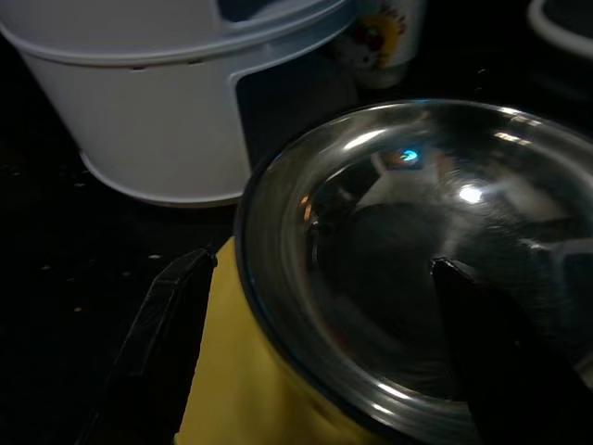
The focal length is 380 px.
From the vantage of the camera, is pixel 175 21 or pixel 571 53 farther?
pixel 571 53

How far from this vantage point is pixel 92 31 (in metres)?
0.19

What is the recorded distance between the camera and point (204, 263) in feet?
0.32

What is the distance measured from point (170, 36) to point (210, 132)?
58 mm

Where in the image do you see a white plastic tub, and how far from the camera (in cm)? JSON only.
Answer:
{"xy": [148, 103], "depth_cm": 21.6}

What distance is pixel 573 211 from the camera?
0.553 ft

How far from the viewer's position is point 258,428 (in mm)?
162

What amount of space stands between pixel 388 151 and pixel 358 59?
0.629 ft

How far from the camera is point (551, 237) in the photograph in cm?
16.7

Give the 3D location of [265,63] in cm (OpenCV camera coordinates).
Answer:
(-1.8, -8.4, 20.6)

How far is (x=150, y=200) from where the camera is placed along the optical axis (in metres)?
0.27

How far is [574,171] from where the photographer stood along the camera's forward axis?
169 millimetres

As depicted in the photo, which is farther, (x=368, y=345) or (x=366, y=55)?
(x=366, y=55)

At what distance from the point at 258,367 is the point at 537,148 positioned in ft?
0.55

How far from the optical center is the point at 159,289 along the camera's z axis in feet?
0.27

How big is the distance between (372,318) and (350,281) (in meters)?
0.02

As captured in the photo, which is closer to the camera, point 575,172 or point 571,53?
point 575,172

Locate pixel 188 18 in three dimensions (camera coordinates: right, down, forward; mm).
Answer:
(-53, -95, 180)
